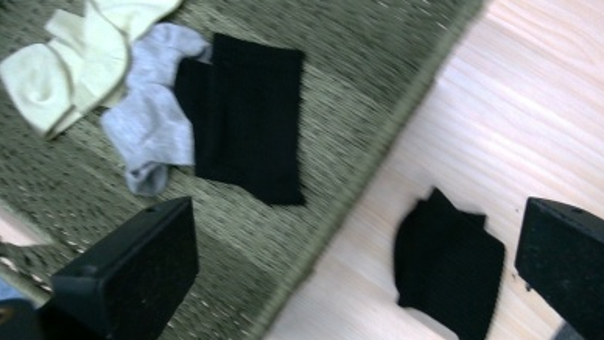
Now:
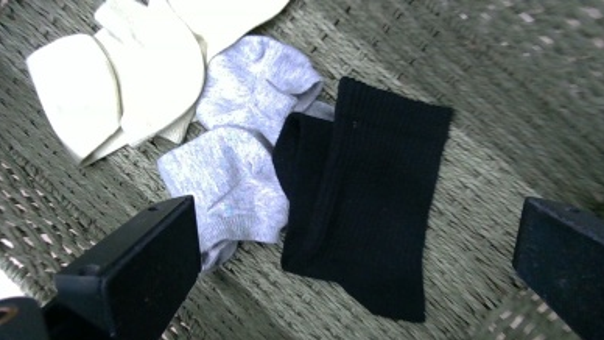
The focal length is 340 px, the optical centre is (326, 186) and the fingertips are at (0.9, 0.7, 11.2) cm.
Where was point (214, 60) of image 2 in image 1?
[134, 45]
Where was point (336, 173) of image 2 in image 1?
[217, 97]
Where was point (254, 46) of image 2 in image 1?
[161, 31]
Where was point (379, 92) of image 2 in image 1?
[242, 42]
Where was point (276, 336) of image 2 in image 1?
[206, 241]
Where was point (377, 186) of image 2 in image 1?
[253, 107]
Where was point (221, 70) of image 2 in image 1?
[140, 51]
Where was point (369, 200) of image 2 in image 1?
[249, 118]
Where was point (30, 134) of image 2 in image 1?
[4, 125]
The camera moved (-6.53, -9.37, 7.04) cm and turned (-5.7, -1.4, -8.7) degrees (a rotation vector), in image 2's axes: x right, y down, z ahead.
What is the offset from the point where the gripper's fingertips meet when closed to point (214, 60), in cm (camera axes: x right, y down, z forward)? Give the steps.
Same point in image 1: (134, 45)
Lens distortion: small
With the camera's turn undone = (134, 45) rotated by (5.7, 1.4, 8.7) degrees = (162, -23)
Disparity in y = -23 − 60 = -83 px
Pixels from centre = -23 − 186 = -209 px
Depth = (focal length × move down − pixels from centre × move ahead) ÷ disparity = (340 × (-9.37) − (-209) × 7.04) ÷ (-83) = (-3185.8 − (-1471.36)) ÷ (-83) = -1714.44 ÷ (-83) = 20.7 cm
Right of the camera ≈ -6.9 cm
Down from the camera ≈ -7.8 cm
From the fingertips = (right, down, depth) − fingertips = (-6.9, -7.8, 20.7) − (0.9, 0.7, 11.2) = (-7.8, -8.5, 9.5) cm
Would the fingertips close on that exact spot? no
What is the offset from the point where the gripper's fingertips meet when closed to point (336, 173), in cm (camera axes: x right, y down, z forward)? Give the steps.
Same point in image 1: (217, 97)
Lens distortion: small
With the camera's turn undone = (217, 97) rotated by (5.7, 1.4, 8.7) degrees = (240, 45)
Disparity in y = 45 − 173 = -128 px
Pixels from centre = 45 − 186 = -141 px
Depth = (focal length × move down − pixels from centre × move ahead) ÷ disparity = (340 × (-9.37) − (-141) × 7.04) ÷ (-128) = (-3185.8 − (-992.64)) ÷ (-128) = -2193.16 ÷ (-128) = 17.1 cm
Right of the camera = (x − centre x) × depth ÷ focal length = (336 − 326) × 17.1 ÷ 340 = 0.5 cm
Down from the camera = (y − centre y) × depth ÷ focal length = (173 − 186) × 17.1 ÷ 340 = -0.7 cm
From the fingertips = (right, down, depth) − fingertips = (0.5, -0.7, 17.1) − (0.9, 0.7, 11.2) = (-0.4, -1.4, 5.9) cm
Would the fingertips close on that exact spot? no
